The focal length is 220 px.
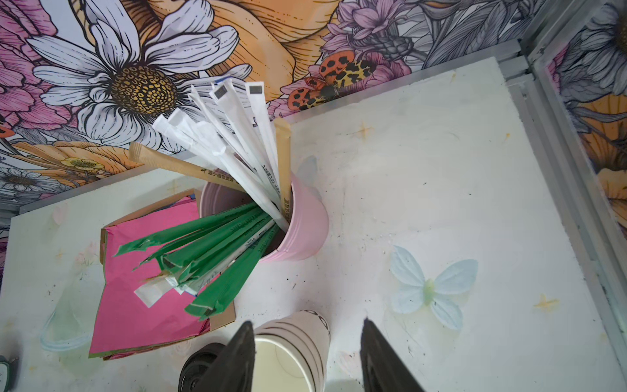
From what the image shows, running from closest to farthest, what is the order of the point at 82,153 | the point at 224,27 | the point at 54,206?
the point at 224,27 → the point at 82,153 → the point at 54,206

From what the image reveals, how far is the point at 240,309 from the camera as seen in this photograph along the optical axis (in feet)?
1.196

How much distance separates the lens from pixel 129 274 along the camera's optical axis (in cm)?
38.7

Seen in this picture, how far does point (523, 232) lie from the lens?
11.08 inches

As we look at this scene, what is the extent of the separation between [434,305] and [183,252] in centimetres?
30.6

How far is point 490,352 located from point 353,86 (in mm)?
400

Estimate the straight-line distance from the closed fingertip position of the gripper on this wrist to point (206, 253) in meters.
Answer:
0.113

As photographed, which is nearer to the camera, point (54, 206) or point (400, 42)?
point (400, 42)

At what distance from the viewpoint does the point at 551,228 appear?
275 millimetres

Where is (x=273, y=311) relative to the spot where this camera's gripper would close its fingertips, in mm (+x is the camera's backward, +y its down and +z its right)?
(-253, 107, -55)

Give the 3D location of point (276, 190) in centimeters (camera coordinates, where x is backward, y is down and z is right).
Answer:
(-21.3, -1.2, -3.0)

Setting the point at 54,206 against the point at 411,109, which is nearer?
the point at 411,109

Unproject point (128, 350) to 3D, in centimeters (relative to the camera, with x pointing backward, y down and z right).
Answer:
(-34.9, 21.6, -28.6)

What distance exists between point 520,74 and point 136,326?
2.310ft

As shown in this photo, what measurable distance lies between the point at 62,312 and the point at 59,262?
109 millimetres

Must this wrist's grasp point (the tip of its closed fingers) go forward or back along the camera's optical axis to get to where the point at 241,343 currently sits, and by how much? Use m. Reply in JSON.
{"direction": "back", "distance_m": 0.020}

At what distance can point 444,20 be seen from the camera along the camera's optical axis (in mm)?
293

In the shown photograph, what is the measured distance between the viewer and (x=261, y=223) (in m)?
0.232

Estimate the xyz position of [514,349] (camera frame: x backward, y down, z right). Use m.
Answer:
(-0.263, 0.162, 0.249)

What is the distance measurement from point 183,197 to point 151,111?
0.138 meters

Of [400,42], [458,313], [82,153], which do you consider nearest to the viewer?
[458,313]

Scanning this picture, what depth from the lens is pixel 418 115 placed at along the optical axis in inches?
13.57

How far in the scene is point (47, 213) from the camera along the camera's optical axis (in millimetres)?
550

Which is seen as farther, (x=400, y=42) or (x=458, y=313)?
(x=400, y=42)

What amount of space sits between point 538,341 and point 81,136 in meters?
0.727

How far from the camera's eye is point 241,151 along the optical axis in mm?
190

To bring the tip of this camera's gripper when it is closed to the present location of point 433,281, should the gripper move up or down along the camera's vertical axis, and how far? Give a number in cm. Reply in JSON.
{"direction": "down", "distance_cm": 4.7}
